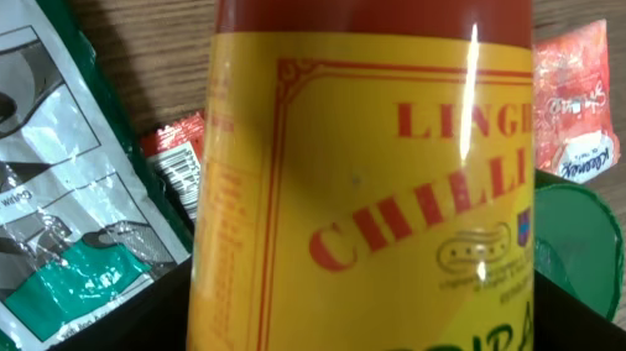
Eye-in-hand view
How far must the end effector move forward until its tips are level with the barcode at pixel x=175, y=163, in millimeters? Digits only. 51
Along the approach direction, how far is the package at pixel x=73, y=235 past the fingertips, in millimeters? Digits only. 27
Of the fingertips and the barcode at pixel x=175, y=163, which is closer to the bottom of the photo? the fingertips
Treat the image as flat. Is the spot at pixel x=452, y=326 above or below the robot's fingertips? below
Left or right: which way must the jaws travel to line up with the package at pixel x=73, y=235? left
